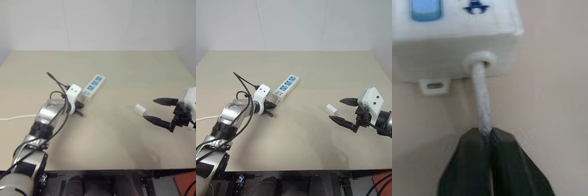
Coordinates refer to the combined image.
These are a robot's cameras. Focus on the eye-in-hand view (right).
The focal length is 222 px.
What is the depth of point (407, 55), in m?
0.096
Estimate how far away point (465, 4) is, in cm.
9.5
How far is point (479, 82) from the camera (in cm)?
9.8
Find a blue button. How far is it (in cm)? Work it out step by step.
Location: (424, 1)
Endpoints: (409, 3), (440, 3)
Size in the image = 440 - 409 = 31 px
Real size ≈ 1.3 cm
Depth = focal length · real size / size in the image = 222 · 1.3 / 31 = 9.3 cm
